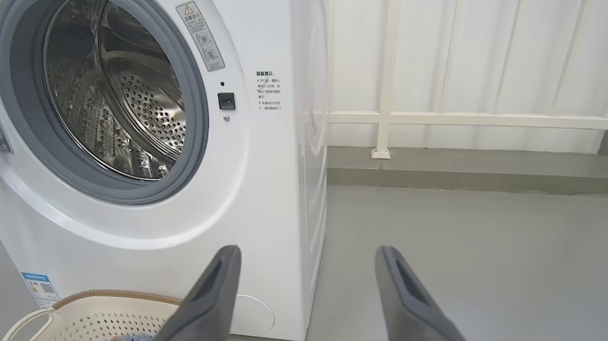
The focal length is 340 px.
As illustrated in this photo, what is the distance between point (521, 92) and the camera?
3.915 ft

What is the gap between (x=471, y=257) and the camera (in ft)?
2.791

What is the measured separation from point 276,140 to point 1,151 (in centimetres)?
45.1

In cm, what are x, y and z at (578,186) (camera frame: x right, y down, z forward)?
(90.4, 5.1, 113.6)

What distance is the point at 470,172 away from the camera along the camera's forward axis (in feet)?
3.909

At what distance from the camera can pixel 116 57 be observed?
70.1 cm

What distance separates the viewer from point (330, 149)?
1380 mm

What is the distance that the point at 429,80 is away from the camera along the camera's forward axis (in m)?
1.236

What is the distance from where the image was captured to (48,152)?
518mm

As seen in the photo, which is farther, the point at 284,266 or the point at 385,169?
the point at 385,169

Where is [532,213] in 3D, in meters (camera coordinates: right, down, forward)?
(0.694, 0.130, 1.049)

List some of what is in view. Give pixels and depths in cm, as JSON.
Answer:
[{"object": "basket", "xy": [116, 294], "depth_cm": 56.5}, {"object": "low grey kerb", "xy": [533, 176], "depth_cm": 115.8}, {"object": "white railing", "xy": [520, 120], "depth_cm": 118.9}]

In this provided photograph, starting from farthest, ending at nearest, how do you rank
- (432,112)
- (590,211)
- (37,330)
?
(432,112), (590,211), (37,330)

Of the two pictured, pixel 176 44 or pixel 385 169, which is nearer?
pixel 176 44

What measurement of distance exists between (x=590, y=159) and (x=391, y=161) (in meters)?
0.712

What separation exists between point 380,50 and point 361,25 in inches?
3.99

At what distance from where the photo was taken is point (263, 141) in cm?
44.4

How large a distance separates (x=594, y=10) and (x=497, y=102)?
366 millimetres
